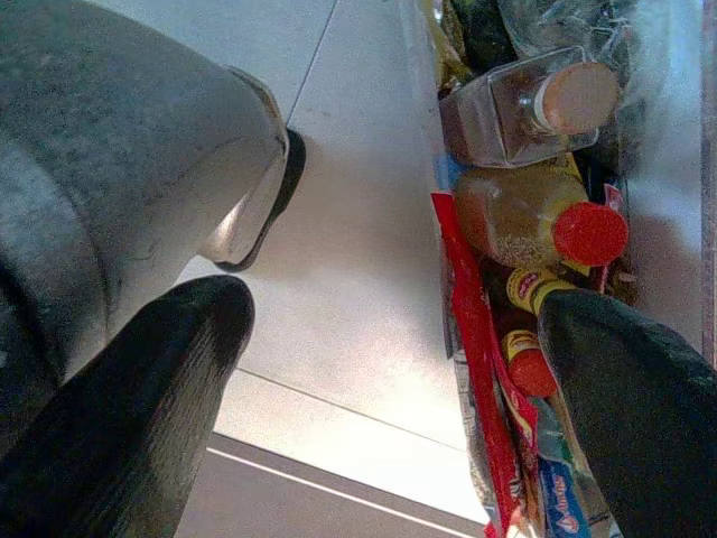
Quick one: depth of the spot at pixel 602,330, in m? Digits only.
0.079
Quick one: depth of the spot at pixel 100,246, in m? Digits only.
0.081
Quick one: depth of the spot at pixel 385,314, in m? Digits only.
0.624
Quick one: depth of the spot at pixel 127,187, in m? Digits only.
0.090
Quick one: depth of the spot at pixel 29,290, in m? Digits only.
0.071
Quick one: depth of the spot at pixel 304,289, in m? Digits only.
0.617
